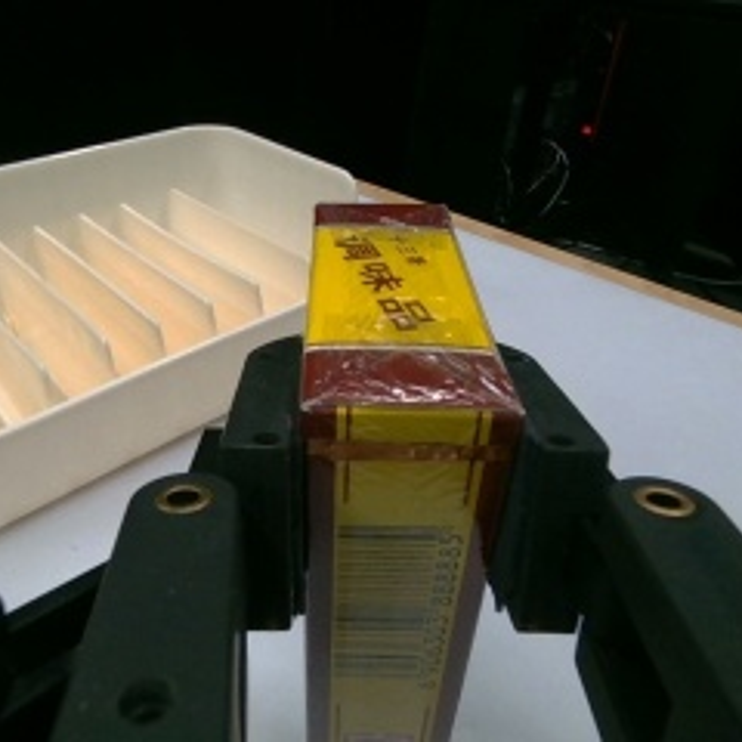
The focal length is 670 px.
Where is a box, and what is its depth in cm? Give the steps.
Pixel: (412, 409)
Edge pixels: (310, 473), (508, 473)
Apparent size = 508 - 310 = 198 px
Actual size ≈ 2.4 cm
Distance from the camera = focal length * actual size / apparent size = 670 * 2.4 / 198 = 8.1 cm
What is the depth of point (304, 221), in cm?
34.7
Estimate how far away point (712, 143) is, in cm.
142.8
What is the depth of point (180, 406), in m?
0.282
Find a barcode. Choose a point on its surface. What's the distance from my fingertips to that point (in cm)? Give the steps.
Where the fingertips would meet: pixel (379, 409), depth ≈ 11.2 cm
Barcode: pixel (397, 561), depth ≈ 9.0 cm
Forward = object depth - fingertip depth = 9.0 - 11.2 = -2.2 cm
Right of the fingertips ≈ 0.1 cm
Down from the fingertips ≈ 1.9 cm
Distance = sqrt(forward^2 + right^2 + down^2) = sqrt((-2.2)^2 + 0.1^2 + 1.9^2) = 2.9 cm
